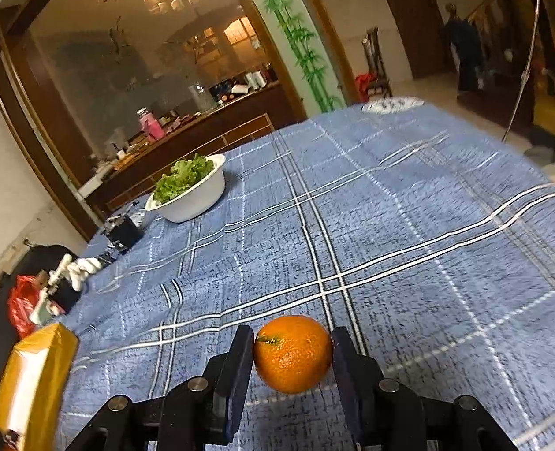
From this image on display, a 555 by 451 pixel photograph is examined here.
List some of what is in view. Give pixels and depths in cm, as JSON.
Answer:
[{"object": "orange", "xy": [294, 354], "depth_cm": 10.3}, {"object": "blue checked cloth", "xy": [404, 241], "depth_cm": 19.7}]

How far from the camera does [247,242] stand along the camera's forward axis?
0.936 feet

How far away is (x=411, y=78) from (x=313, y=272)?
15.350 ft

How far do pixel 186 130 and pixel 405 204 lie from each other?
1.069 metres

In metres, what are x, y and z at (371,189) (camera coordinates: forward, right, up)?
(0.266, 0.096, 0.039)

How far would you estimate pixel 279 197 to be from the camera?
33.5cm

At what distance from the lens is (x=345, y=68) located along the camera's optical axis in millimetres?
973

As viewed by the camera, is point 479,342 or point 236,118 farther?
point 236,118

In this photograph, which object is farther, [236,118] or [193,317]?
[236,118]

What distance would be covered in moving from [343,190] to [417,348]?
7.61 inches

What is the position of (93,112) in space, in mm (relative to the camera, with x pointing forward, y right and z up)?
(1189, -1042, 687)

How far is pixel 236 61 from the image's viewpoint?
1080mm

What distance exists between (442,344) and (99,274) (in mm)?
506

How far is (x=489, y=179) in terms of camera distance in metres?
0.198

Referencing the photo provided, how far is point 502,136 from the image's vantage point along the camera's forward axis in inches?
59.94

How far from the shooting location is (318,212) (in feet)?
0.895

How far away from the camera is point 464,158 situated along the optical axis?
0.781 feet

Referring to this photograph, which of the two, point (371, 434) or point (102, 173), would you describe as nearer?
point (371, 434)
